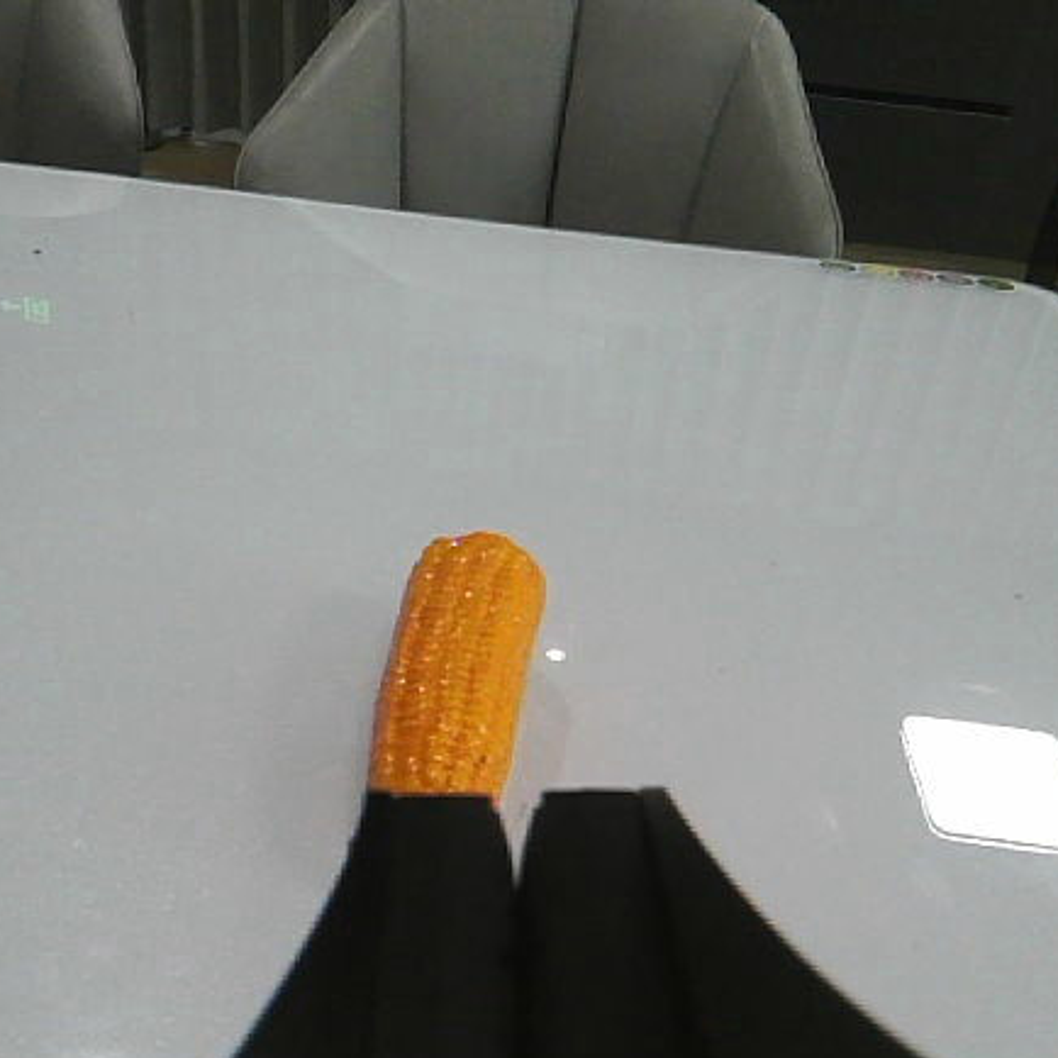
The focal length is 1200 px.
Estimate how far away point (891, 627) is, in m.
0.459
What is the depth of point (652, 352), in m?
0.685
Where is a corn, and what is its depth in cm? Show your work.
Position in the image: (466, 627)
Endpoints: (391, 653), (524, 680)
Apparent size = √((524 - 391)² + (680 - 653)²) = 136 px
True size ≈ 4.0 cm
Depth = focal length · true size / apparent size = 1200 · 4.0 / 136 = 35.3 cm
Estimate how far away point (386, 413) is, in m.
0.577
